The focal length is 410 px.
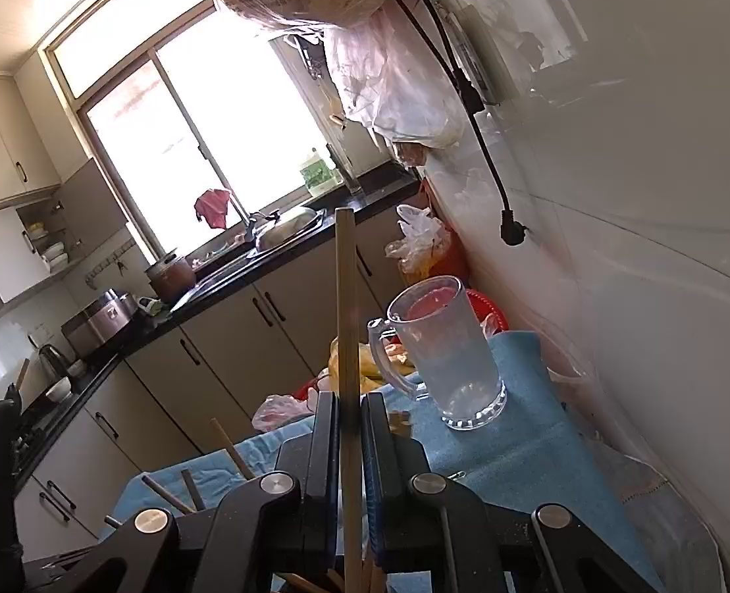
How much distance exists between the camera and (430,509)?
2.86 inches

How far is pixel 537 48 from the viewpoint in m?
0.276

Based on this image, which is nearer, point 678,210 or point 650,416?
point 678,210

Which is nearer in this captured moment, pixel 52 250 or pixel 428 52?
pixel 428 52

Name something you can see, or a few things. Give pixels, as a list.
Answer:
- pale chopstick (345, 305)

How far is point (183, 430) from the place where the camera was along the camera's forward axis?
1.683 metres

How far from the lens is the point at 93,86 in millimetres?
1653

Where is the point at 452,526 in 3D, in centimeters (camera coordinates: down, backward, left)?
(4.3, -6.6, -1.7)

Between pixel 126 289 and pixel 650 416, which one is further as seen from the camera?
pixel 126 289

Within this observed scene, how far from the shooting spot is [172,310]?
63.11 inches

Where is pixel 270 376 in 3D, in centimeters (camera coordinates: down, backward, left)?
(32.8, -159.5, 38.4)

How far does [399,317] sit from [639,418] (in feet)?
1.117

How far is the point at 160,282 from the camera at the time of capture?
1772mm

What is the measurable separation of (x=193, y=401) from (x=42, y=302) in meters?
1.118

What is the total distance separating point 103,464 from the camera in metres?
1.147

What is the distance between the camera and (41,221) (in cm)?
174.6

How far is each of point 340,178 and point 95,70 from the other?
1.570m

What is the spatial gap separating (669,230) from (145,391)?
1860 mm
